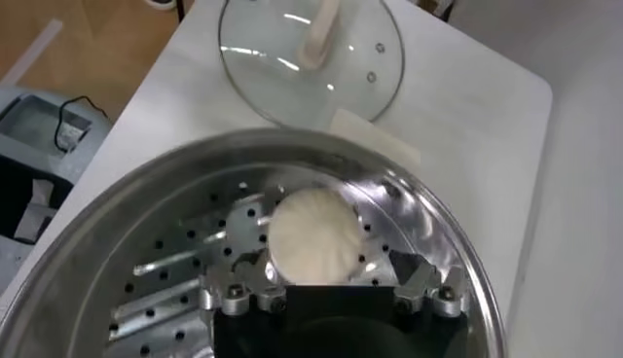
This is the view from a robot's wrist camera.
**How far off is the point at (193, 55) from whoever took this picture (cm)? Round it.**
45 centimeters.

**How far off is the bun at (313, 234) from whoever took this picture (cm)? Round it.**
24 centimeters.

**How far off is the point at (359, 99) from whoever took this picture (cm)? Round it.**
48 centimeters.

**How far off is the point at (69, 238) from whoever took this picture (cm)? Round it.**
18 centimeters.

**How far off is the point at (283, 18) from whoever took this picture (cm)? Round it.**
49 centimeters.

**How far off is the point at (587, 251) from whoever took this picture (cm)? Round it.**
41 centimeters.

